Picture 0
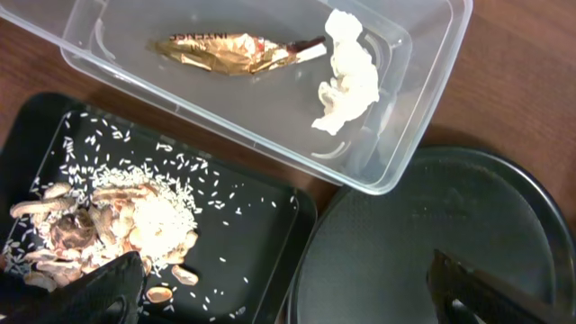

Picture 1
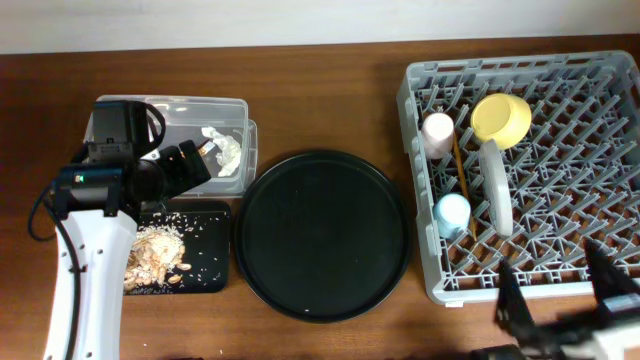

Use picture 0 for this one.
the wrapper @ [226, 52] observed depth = 11 inches
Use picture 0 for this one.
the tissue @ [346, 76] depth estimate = 11 inches
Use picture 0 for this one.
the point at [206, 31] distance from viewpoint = 12 inches
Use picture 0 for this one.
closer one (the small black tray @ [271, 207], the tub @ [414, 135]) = the tub
